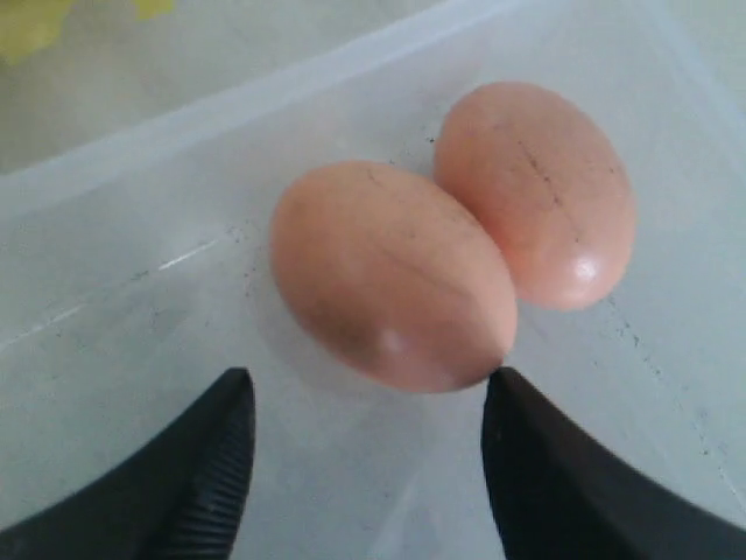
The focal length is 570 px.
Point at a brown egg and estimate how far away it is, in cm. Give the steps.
Location: (387, 271)
Opposite edges: (291, 187), (495, 365)
Size in the image = √((495 - 291)² + (365 - 187)²) = 271 px
True size ≈ 5.7 cm
Distance = focal length × true size / size in the image = 570 × 5.7 / 271 = 12.0 cm
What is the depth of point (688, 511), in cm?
7.4
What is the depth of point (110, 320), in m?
0.130
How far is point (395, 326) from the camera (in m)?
0.109
